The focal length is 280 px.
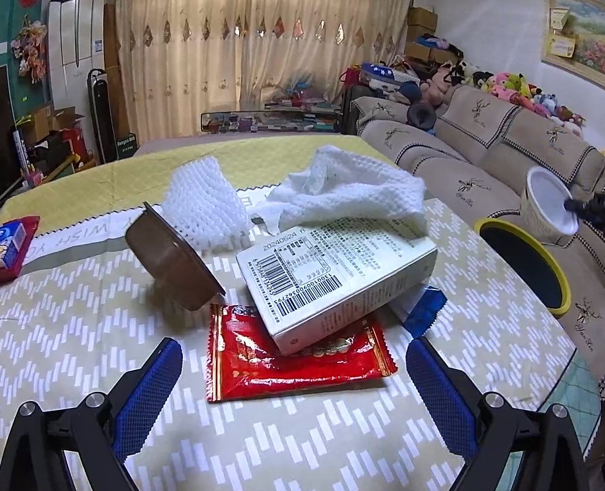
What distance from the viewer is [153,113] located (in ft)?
7.190

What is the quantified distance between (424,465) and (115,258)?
0.280 m

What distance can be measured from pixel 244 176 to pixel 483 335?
312mm

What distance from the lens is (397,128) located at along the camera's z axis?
1676mm

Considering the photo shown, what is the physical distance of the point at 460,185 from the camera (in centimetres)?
111.6

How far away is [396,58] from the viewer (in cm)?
220.8

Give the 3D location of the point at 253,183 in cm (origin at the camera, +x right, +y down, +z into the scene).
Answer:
(-5.9, -7.5, 32.6)

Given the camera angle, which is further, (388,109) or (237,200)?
(388,109)

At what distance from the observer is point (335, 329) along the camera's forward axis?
0.528 feet

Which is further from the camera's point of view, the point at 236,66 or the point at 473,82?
the point at 236,66

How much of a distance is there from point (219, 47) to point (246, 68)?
35.8 centimetres

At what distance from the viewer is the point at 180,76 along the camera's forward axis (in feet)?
6.869

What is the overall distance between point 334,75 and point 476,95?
1.427 m

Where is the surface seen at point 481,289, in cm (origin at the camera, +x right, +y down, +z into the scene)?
(17.4, 3.9, 22.6)

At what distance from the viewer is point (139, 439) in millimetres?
58

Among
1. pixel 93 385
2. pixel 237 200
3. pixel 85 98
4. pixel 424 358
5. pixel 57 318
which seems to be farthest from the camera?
pixel 85 98

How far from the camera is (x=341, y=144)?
424mm

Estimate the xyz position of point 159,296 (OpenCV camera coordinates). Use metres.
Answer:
(-0.106, 0.036, 0.183)

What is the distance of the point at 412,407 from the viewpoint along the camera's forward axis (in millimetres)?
138

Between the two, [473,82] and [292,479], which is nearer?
[292,479]

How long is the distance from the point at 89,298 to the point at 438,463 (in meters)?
0.270

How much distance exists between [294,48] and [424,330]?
9.300 ft

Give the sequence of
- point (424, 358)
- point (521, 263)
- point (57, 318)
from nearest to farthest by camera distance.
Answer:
1. point (424, 358)
2. point (57, 318)
3. point (521, 263)
